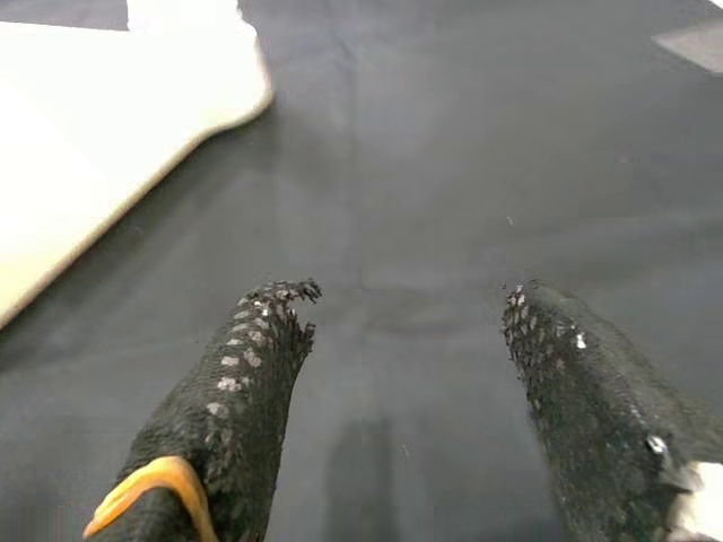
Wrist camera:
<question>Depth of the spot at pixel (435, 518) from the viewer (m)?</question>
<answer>~0.135 m</answer>
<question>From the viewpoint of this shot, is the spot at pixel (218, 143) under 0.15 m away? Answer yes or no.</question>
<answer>no</answer>
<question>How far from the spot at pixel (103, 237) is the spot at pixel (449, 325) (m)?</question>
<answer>~0.188 m</answer>
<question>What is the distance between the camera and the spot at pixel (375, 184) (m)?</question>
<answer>~0.229 m</answer>
